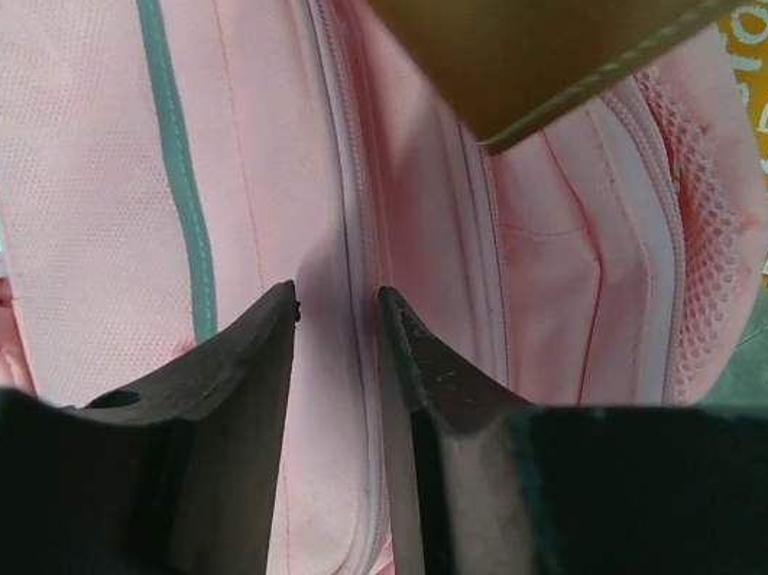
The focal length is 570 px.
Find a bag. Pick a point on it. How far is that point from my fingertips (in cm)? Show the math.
Where the fingertips would meet: pixel (335, 299), depth: about 14.9 cm
Bag: pixel (207, 130), depth: about 16.7 cm
Ahead = object depth - fingertip depth = 16.7 - 14.9 = 1.8 cm
Right of the fingertips: about -3.8 cm
Down from the fingertips: about -4.8 cm
Straight-line distance = sqrt(ahead^2 + right^2 + down^2) = sqrt(1.8^2 + (-3.8)^2 + (-4.8)^2) = 6.4 cm
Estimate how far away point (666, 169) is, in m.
0.141
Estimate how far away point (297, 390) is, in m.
0.165
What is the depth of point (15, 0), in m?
0.178
